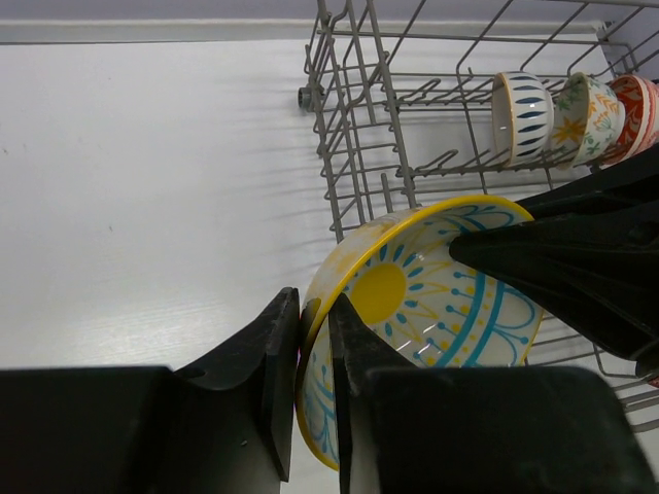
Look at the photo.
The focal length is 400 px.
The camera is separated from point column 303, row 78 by 54.9 centimeters.
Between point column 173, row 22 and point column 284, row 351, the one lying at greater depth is point column 173, row 22.
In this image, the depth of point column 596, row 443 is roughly 3.0 centimeters.
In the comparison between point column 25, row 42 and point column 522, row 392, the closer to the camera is point column 522, row 392.
